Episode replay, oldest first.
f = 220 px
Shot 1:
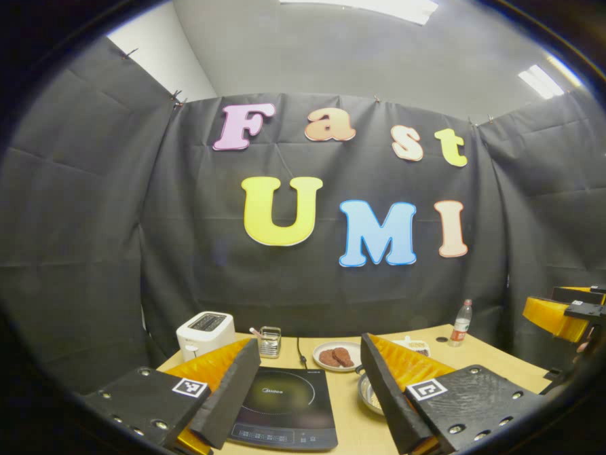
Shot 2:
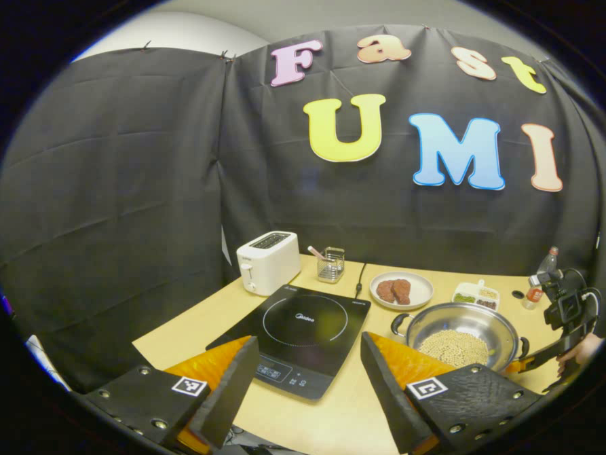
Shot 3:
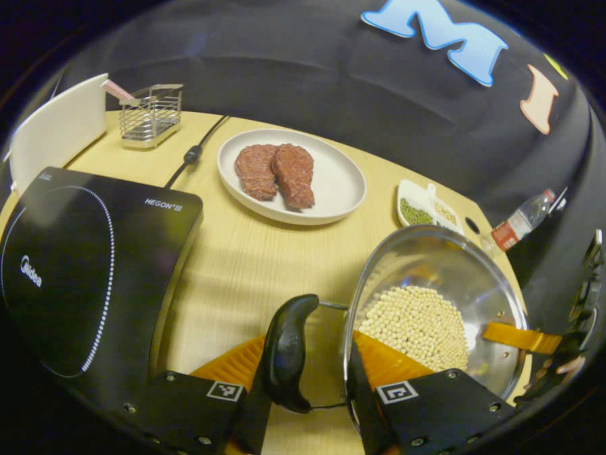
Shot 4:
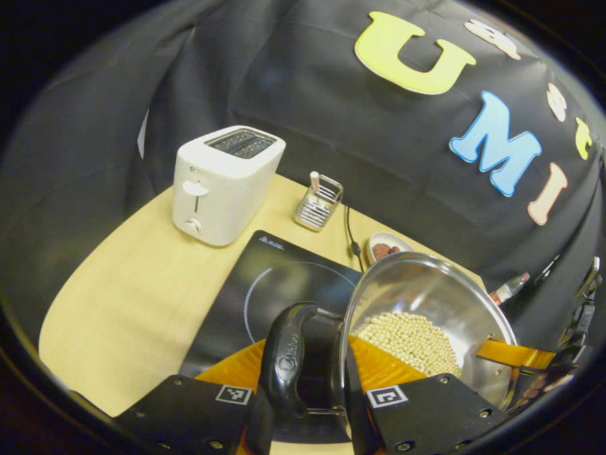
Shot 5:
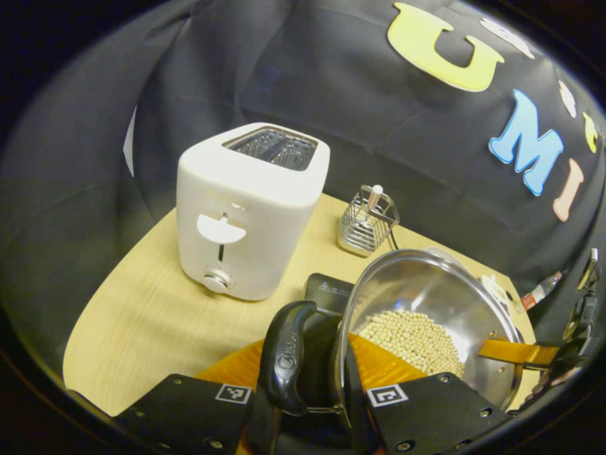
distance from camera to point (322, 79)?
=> 39.3 cm from the camera.
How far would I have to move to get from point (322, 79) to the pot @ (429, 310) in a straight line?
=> approx 55.9 cm
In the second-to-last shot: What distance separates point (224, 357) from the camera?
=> Estimated at 19.0 cm.
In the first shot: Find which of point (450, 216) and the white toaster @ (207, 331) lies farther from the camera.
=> Farther: point (450, 216)
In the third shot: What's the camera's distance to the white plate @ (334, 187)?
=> It's roughly 32.4 cm from the lens.
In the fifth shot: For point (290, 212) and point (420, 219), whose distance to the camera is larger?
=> That would be point (420, 219).
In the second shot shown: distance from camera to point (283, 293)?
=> About 63.0 cm from the camera.
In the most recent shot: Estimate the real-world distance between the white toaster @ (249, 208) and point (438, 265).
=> My estimate is 23.2 cm.
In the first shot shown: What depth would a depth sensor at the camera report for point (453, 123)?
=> About 99.0 cm from the camera.
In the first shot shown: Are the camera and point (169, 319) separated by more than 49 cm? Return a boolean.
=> True
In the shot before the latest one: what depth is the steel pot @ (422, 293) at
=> 23.9 cm from the camera.
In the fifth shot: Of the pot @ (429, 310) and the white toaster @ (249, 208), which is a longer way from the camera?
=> It's the pot.
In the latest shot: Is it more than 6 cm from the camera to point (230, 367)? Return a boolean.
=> True
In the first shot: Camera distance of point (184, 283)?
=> Depth: 89.0 cm.
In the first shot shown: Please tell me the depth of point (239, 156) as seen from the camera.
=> It's 96.7 cm away.
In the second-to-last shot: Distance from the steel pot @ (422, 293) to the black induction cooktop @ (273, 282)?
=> Roughly 20.9 cm in a straight line.
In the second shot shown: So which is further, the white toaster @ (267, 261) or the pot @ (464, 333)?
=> the white toaster
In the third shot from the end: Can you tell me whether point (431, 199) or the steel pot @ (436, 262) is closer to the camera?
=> The steel pot @ (436, 262) is the nearer one.
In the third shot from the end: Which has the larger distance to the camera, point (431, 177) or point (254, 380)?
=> Point (431, 177) is the farther one.
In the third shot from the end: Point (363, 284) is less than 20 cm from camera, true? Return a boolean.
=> True
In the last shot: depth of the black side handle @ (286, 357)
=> Depth: 8.3 cm.
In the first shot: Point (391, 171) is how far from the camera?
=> Around 95.9 cm.
